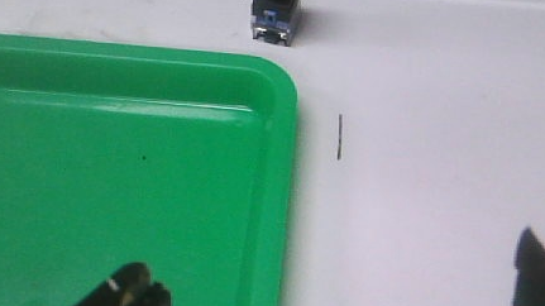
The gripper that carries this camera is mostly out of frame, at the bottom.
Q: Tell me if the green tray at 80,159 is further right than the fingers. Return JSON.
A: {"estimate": false}
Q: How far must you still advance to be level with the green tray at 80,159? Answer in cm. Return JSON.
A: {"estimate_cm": 26}
